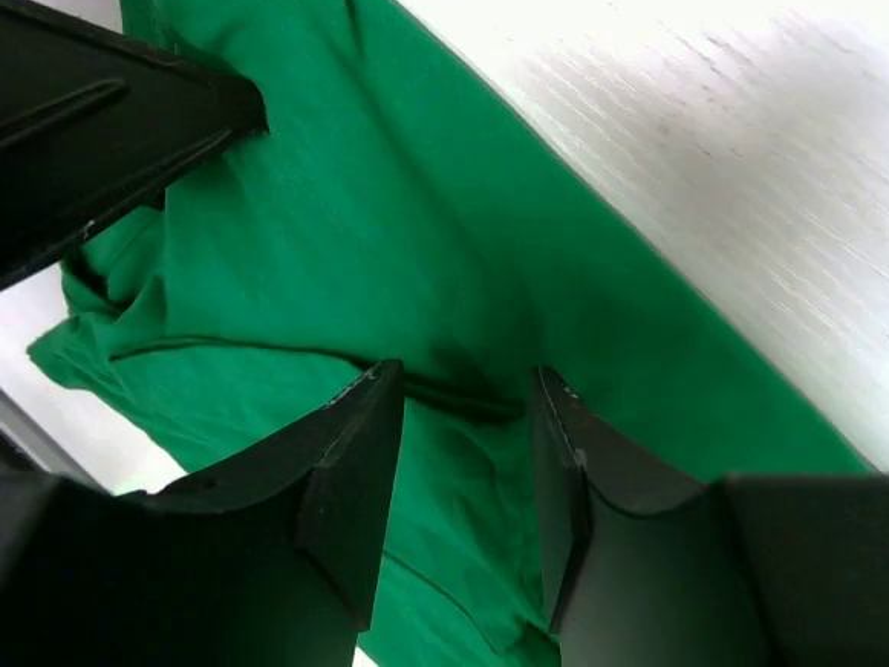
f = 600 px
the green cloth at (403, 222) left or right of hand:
left
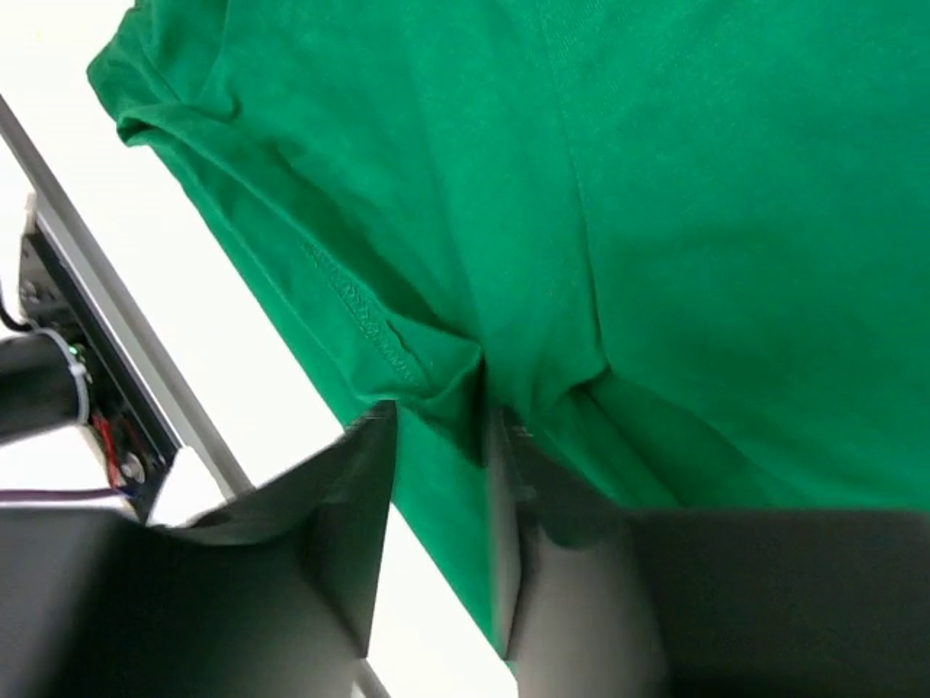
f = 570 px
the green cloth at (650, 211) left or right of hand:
right
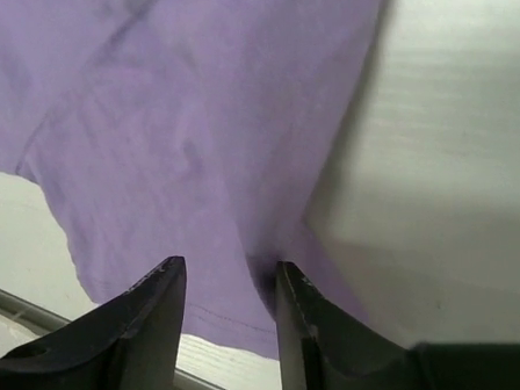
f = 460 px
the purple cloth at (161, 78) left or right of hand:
left
